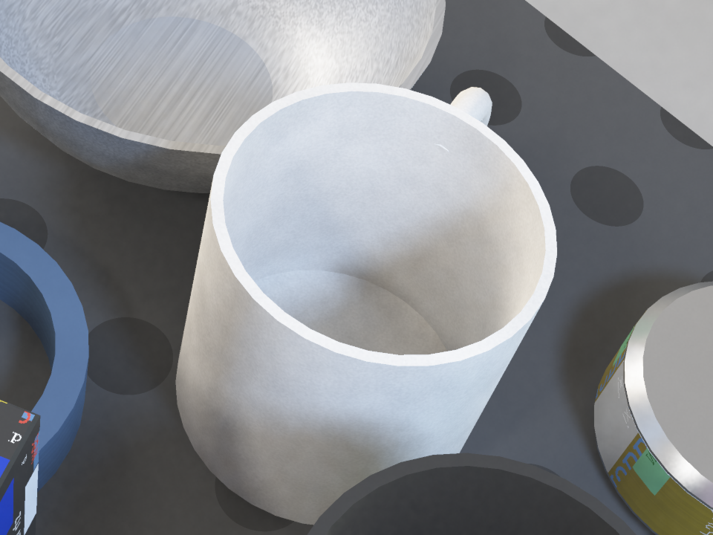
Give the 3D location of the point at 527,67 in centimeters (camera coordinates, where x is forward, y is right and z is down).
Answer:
(51.3, 6.3, -7.4)

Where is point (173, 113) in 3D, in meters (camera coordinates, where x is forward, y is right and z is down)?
(0.460, -0.061, -0.051)

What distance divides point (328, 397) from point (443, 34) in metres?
0.218

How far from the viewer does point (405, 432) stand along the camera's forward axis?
34.9 centimetres

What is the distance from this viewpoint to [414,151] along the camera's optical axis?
15.20 inches

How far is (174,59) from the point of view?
1.557ft

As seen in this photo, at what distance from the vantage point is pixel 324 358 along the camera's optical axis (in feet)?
1.058

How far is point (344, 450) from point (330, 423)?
1.3cm

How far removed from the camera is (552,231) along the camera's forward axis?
0.354 metres

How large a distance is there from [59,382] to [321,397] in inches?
3.13

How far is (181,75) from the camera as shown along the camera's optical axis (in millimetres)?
471

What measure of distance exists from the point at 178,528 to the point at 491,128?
19.1cm

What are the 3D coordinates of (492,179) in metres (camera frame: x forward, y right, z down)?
(0.375, 0.037, -0.024)

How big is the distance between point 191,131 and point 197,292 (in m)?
0.110

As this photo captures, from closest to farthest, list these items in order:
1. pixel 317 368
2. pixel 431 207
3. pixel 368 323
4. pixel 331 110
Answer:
1. pixel 317 368
2. pixel 331 110
3. pixel 431 207
4. pixel 368 323

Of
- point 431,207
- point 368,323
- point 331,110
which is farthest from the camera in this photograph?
point 368,323

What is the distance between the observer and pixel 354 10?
477 mm

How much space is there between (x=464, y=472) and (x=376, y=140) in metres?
0.125

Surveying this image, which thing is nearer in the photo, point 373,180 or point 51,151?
point 373,180

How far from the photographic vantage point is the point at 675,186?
1.618ft

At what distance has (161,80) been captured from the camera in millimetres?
468

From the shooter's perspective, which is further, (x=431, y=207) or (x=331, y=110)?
(x=431, y=207)
